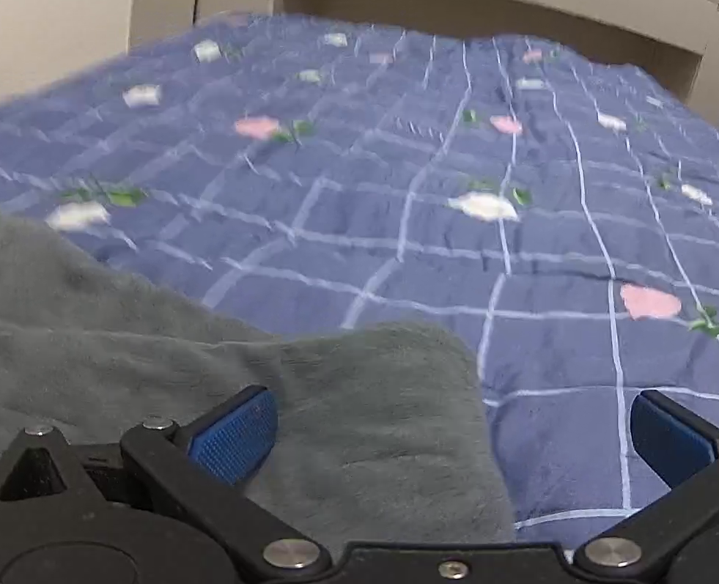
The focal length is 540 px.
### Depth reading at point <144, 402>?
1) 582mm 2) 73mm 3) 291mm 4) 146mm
4)

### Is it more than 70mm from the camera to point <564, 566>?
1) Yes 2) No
2)

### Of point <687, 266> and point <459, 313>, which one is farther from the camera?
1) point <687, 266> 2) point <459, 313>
1)

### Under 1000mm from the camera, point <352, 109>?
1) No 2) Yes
2)

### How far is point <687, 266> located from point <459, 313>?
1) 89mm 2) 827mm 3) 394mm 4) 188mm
4)

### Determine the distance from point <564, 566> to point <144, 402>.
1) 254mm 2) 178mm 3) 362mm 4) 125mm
4)

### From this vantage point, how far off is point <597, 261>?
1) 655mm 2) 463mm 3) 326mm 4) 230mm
3)

